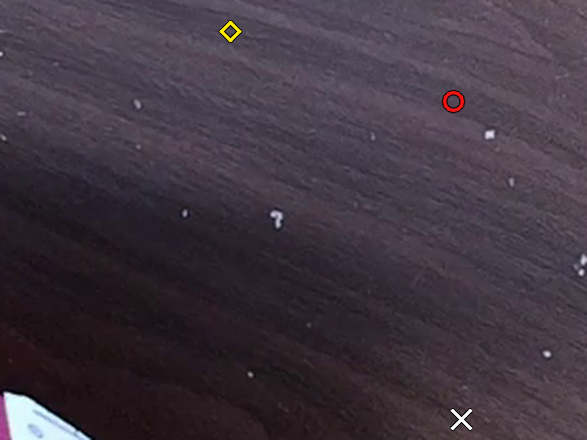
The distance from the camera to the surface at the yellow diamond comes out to 24.6 cm.
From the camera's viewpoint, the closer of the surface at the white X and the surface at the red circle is the surface at the white X.
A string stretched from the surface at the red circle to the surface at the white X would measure 11.6 cm.
